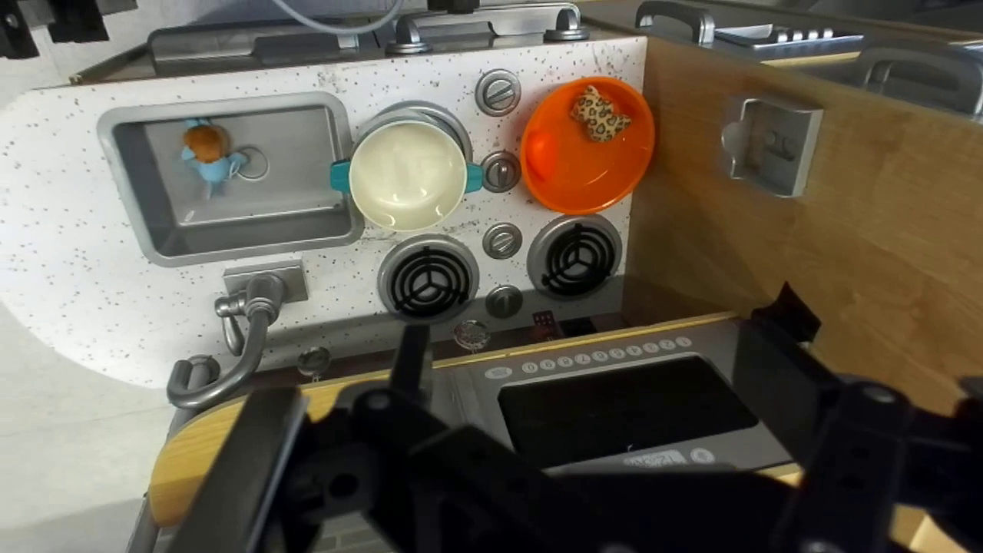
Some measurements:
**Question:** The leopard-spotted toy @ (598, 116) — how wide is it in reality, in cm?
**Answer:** 4.2 cm.

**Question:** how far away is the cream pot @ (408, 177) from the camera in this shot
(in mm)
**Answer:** 647 mm.

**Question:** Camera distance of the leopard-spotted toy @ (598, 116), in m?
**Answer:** 0.655 m.

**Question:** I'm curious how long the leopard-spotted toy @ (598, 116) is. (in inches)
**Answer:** 2.6 in.

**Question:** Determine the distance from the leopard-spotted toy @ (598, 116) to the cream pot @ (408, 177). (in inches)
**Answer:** 9.1 in.

